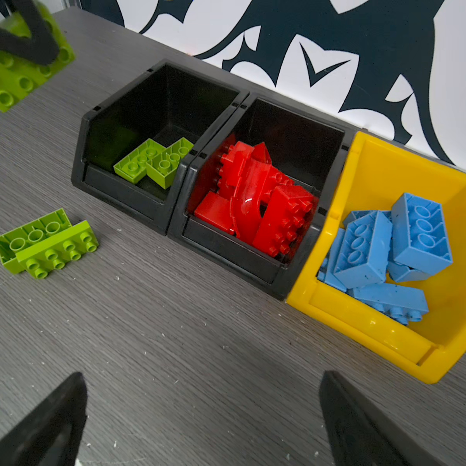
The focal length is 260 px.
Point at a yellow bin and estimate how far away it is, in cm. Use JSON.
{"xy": [374, 327], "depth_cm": 19.8}
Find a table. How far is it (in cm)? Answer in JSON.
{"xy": [173, 342], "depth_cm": 22.6}
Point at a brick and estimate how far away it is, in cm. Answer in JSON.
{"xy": [11, 76], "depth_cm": 15.4}
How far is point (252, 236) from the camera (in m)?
0.253
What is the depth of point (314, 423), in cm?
19.9
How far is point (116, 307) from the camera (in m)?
0.240
